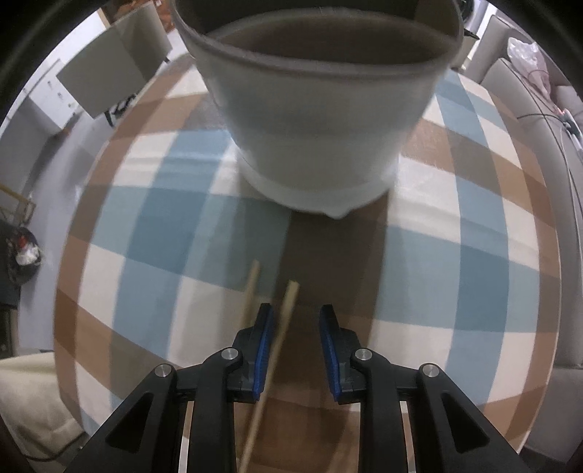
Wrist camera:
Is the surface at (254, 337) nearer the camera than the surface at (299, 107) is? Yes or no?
no
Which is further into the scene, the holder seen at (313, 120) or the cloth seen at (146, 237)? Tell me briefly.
I'd go with the cloth.
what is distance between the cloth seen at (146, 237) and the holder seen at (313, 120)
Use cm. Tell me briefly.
I'd say 16.9 cm.
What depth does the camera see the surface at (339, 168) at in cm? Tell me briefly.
Its depth is about 10.4 cm.
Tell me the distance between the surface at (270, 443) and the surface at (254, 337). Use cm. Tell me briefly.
I'd say 11.0 cm.
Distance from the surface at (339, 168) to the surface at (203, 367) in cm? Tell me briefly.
~10.6 cm
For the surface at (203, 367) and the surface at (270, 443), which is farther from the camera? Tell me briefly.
The surface at (270, 443) is further away.
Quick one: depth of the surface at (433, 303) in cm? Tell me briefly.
Estimated at 14.1 cm.
